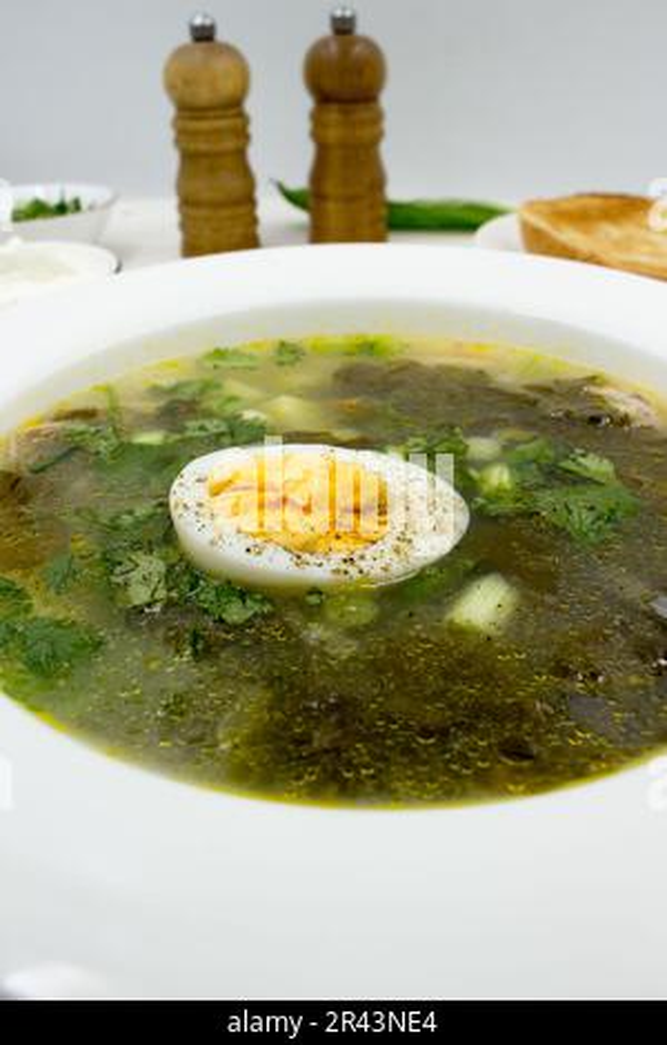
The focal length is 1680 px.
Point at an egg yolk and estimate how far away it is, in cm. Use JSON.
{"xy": [303, 503], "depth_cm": 31.8}
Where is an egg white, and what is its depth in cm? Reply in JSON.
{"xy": [283, 568], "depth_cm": 30.2}
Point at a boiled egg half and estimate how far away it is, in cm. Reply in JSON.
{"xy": [314, 516], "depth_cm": 31.6}
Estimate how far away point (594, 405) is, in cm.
35.8
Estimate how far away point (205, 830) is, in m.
0.246
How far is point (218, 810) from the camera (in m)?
0.249
